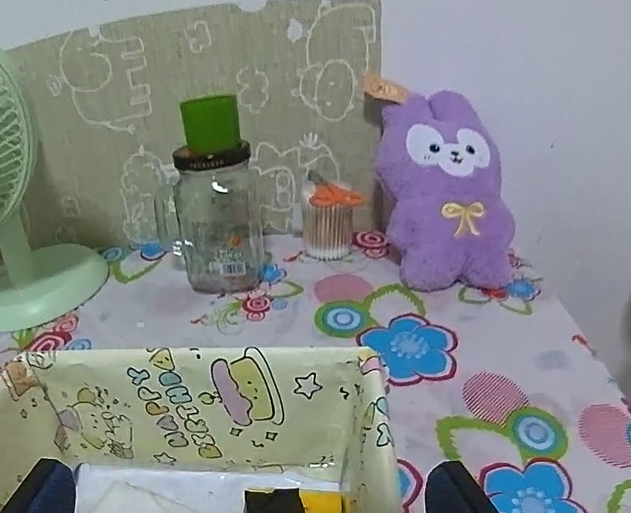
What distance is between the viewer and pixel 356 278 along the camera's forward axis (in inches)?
18.95

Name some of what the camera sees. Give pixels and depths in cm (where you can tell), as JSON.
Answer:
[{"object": "yellow fabric box", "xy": [377, 425], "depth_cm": 18.0}, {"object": "glass jar", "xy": [219, 229]}, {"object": "flowered table", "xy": [523, 425], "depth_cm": 29.7}, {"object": "purple plush rabbit", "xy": [450, 194], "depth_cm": 44.5}]

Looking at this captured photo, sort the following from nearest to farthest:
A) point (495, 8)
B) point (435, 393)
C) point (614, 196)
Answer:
1. point (435, 393)
2. point (495, 8)
3. point (614, 196)

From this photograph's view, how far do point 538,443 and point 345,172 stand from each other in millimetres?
375

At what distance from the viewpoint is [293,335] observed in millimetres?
396

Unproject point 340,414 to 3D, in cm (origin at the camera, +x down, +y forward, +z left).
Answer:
(7.9, 23.3, -1.4)

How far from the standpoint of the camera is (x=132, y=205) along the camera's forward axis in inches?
22.10

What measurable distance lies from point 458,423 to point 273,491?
5.78 inches

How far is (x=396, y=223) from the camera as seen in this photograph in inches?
18.58

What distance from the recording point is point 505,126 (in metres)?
0.542

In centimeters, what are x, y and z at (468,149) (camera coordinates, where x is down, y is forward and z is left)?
(-11.2, 46.2, -15.7)

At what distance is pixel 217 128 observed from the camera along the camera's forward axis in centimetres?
40.1

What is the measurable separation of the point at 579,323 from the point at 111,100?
0.738 metres

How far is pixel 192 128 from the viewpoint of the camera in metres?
0.401

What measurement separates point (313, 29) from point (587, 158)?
0.387 m

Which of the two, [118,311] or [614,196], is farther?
[614,196]

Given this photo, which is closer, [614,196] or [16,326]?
[16,326]

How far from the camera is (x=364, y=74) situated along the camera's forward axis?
0.511 metres
